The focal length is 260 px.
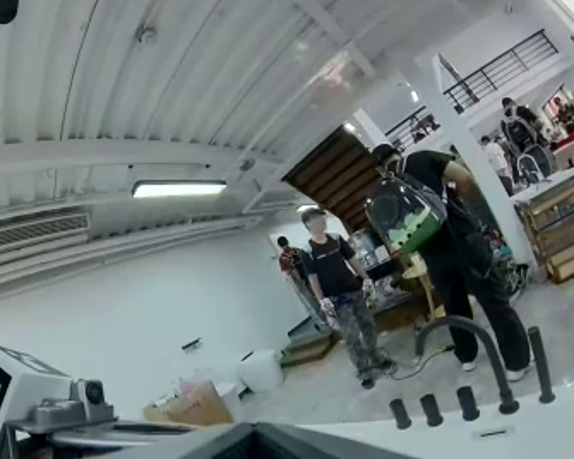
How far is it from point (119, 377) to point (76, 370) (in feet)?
1.28

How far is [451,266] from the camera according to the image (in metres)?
1.11

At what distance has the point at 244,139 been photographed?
8.045 ft

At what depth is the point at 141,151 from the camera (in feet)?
5.29

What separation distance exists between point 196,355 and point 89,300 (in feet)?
4.03

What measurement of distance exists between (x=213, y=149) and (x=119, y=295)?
65.30 inches

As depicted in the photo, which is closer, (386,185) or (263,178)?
(386,185)

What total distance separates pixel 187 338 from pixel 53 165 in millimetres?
2052

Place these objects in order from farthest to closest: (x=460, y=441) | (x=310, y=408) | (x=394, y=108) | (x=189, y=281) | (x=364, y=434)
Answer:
(x=394, y=108) > (x=189, y=281) > (x=310, y=408) > (x=364, y=434) > (x=460, y=441)

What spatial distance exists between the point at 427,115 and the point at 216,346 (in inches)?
271.42

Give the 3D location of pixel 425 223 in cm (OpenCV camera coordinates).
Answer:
(55.6, -4.2, 101.5)

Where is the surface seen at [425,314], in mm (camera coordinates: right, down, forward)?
(1258, 697, 2118)

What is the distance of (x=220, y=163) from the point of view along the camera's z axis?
2.40 metres

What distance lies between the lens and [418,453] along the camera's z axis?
385mm

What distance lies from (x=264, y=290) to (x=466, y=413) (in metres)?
3.36

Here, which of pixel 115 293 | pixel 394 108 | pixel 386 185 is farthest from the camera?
pixel 394 108

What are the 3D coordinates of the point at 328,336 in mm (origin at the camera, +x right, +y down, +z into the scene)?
(512, 1242, 2879)

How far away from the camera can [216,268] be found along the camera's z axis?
323.5 centimetres

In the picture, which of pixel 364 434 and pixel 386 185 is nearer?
pixel 364 434

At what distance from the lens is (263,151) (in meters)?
2.80

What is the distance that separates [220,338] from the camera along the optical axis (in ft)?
8.92

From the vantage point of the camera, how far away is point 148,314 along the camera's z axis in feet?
7.51

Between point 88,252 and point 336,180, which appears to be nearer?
point 88,252
